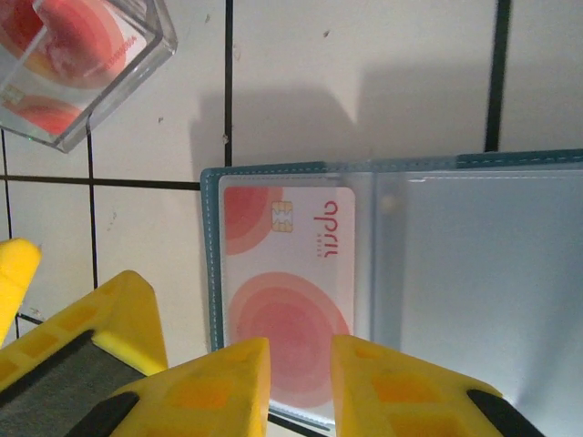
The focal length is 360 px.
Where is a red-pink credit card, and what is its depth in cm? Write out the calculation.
Position in the image: (287, 273)
Opposite edges: (287, 186), (287, 404)
Size in the image = 404 - 186 = 218 px
Physical size: about 8.6 cm
Depth = focal length * physical size / size in the image = 360 * 8.6 / 218 = 14.2 cm
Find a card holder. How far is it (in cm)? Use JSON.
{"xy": [474, 273], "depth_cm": 10.6}
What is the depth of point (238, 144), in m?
0.152
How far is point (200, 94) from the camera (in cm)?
15.9
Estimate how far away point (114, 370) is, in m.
0.105
